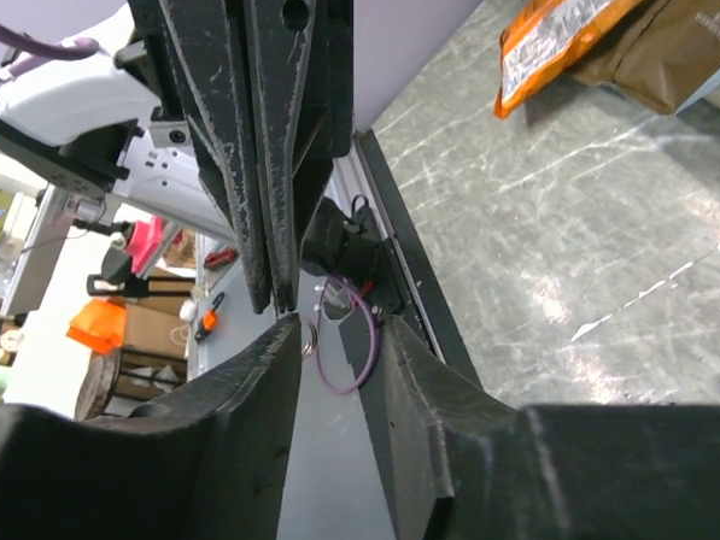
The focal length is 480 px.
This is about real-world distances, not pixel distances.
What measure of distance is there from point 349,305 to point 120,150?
1.138 feet

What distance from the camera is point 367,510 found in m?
0.53

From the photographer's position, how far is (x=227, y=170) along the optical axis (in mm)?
127

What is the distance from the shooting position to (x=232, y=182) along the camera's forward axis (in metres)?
0.13

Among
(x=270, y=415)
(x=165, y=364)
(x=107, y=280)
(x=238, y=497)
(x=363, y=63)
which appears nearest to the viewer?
(x=238, y=497)

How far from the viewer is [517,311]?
47.8cm

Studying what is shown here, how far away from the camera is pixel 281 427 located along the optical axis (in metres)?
0.12

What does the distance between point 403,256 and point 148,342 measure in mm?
2007

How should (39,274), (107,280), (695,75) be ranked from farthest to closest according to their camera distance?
(107,280) → (39,274) → (695,75)

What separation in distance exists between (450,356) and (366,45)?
1.638 ft

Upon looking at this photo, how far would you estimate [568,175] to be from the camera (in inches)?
19.13

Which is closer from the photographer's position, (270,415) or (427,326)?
(270,415)

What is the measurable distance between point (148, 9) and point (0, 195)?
326.6cm

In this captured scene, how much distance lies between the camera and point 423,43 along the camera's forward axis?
747mm

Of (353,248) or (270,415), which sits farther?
(353,248)

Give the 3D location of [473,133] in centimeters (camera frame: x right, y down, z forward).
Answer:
(14.7, -17.7, 61.1)

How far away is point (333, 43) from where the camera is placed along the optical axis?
0.16m

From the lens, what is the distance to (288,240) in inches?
5.08

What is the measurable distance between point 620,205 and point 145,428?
46.6 cm

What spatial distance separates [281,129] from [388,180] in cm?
59.6

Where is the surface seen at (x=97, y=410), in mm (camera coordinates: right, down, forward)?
(-1108, 592, 1984)

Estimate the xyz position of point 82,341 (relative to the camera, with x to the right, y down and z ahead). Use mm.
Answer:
(-1318, 341, 2234)

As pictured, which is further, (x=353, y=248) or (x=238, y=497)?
(x=353, y=248)
